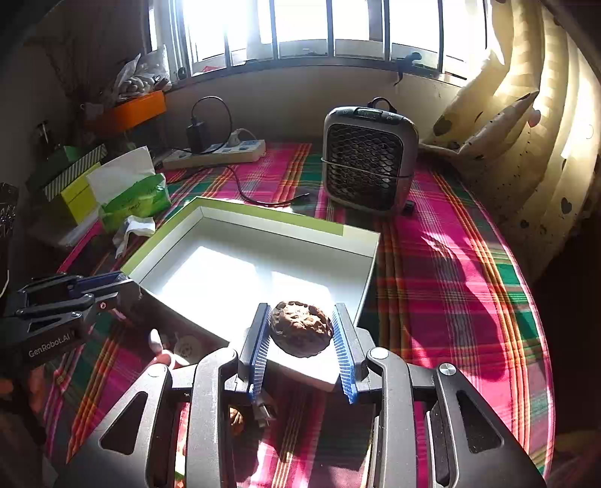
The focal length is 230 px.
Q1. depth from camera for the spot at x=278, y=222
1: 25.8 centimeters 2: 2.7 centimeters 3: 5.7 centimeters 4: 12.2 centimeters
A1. 1: 25.8 centimeters

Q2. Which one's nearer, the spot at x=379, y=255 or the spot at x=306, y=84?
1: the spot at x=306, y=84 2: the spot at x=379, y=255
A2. 2: the spot at x=379, y=255

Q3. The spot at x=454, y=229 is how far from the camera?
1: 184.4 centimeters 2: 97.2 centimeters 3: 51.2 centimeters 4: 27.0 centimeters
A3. 4: 27.0 centimeters

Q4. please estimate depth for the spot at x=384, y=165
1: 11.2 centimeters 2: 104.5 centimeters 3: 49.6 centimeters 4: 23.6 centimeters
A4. 4: 23.6 centimeters

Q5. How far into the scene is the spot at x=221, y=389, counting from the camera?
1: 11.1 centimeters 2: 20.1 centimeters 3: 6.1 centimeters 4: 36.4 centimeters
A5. 3: 6.1 centimeters

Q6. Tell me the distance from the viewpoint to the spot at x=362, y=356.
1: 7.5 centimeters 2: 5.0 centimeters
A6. 1: 7.5 centimeters

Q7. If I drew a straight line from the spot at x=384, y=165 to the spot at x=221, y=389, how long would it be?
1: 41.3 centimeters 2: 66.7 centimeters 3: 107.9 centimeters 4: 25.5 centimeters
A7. 4: 25.5 centimeters

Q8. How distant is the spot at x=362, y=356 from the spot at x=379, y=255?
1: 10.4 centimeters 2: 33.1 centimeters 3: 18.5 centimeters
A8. 3: 18.5 centimeters

